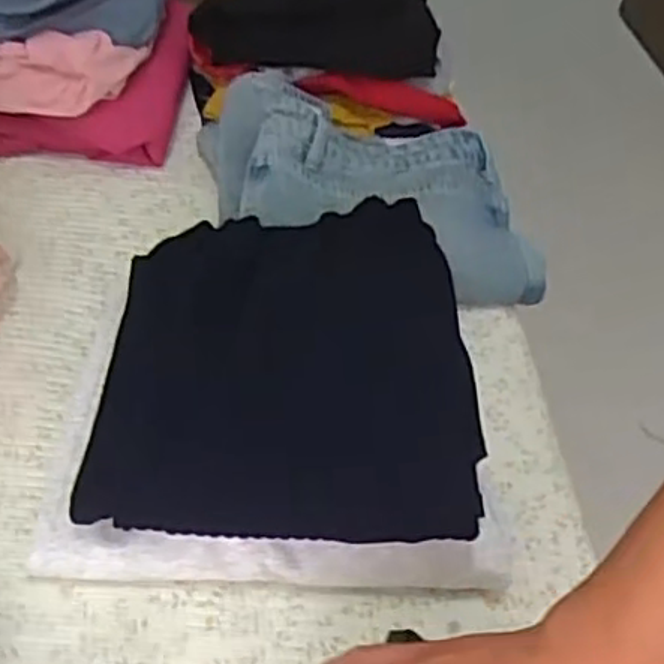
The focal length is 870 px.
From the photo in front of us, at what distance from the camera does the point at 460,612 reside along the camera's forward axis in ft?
1.895

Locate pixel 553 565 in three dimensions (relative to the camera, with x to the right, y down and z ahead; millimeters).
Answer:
(157, 167, 626)

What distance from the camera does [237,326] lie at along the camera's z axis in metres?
0.647

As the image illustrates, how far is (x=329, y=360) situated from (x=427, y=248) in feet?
0.416

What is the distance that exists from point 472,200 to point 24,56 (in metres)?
0.434

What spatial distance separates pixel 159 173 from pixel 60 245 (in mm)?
154

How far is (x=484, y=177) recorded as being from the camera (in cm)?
86.9

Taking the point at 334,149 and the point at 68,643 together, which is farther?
the point at 334,149

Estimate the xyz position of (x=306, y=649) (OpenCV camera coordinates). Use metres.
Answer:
(-0.015, 0.204, 0.542)

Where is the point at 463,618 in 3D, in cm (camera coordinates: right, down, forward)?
(8.8, 19.1, 57.7)

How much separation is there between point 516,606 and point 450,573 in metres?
0.055

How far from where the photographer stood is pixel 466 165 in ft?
2.826

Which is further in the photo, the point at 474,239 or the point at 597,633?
the point at 474,239

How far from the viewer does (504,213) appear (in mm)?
850

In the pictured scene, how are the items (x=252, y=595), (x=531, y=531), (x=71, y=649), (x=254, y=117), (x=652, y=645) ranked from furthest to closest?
1. (x=254, y=117)
2. (x=531, y=531)
3. (x=252, y=595)
4. (x=71, y=649)
5. (x=652, y=645)

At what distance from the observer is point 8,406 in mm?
643

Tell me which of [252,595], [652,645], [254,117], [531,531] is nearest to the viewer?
[652,645]

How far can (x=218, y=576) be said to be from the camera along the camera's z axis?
556 millimetres

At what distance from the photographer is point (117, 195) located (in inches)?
33.52

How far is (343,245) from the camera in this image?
27.69 inches

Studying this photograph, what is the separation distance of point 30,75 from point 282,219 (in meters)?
0.290

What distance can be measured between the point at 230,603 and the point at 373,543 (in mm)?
108

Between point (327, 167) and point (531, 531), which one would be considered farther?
point (327, 167)
